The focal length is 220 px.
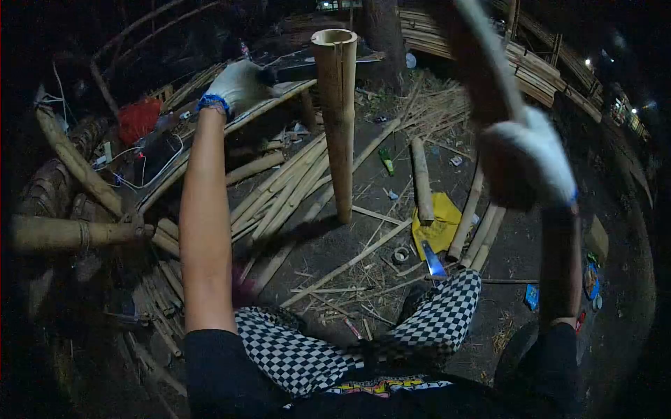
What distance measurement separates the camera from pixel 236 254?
3.583ft

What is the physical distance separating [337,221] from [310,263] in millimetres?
267

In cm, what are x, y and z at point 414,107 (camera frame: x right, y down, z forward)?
(59.5, -88.3, 150.5)

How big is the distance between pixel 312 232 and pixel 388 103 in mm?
1220

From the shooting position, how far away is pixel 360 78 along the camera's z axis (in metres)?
1.66

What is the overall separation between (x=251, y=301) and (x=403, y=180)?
1.13 m

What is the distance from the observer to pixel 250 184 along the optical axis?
1337 mm

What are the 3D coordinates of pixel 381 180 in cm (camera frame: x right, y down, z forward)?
(23.9, -21.2, 126.2)

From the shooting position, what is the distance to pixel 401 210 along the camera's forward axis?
119.0cm

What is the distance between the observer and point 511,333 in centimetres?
80.8

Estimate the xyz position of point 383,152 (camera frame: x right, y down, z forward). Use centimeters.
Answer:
(27.5, -41.6, 133.9)

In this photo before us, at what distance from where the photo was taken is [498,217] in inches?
42.05

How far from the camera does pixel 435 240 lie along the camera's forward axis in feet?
3.62

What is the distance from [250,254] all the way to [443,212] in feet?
3.66

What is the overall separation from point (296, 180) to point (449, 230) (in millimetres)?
957

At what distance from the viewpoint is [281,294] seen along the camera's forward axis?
3.404 ft

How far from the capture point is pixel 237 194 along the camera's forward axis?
51.61 inches

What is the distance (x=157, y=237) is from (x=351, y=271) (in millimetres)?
1062
